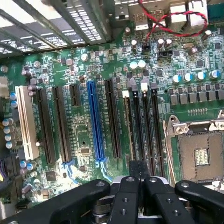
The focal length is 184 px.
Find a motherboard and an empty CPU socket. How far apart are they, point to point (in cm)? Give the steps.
Motherboard: at (90, 70), depth ≈ 21.3 cm
Empty CPU socket: at (201, 154), depth ≈ 20.8 cm
Gap across the image ≈ 16.0 cm
Depth gap = 21.3 - 20.8 = 0.5 cm
Total distance = √(gap across the image² + depth gap²) = √(16.0² + 0.5²) = 16.0 cm
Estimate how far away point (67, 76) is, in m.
0.215
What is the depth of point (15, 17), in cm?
13.5
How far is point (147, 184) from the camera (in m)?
0.108
